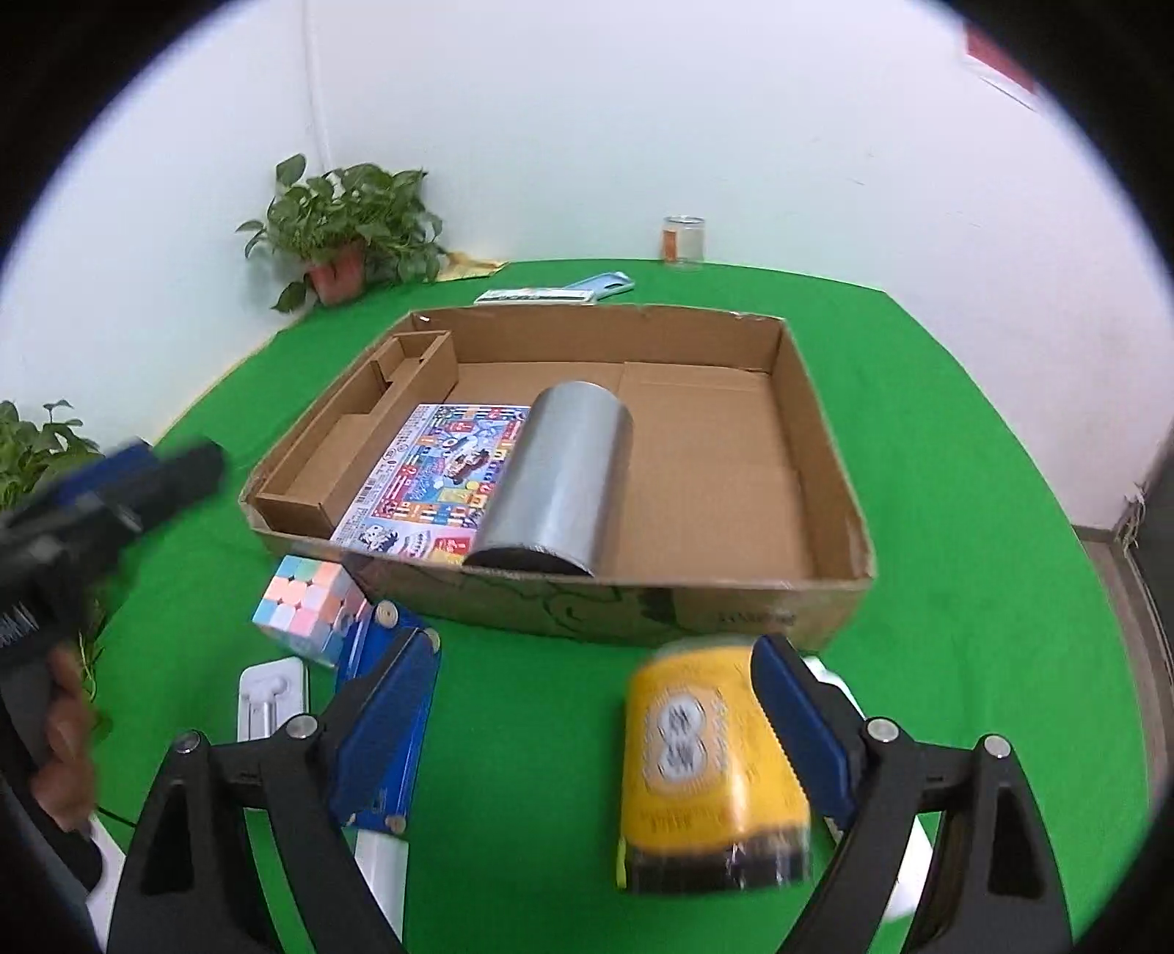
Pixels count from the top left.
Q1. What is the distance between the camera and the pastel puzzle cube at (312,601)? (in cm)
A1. 23.6 cm

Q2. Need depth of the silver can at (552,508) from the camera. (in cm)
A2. 23.9 cm

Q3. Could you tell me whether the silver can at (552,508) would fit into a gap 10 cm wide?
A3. Yes

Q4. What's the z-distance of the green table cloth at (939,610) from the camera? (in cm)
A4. 25.6 cm

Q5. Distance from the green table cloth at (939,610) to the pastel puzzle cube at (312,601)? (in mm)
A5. 438 mm

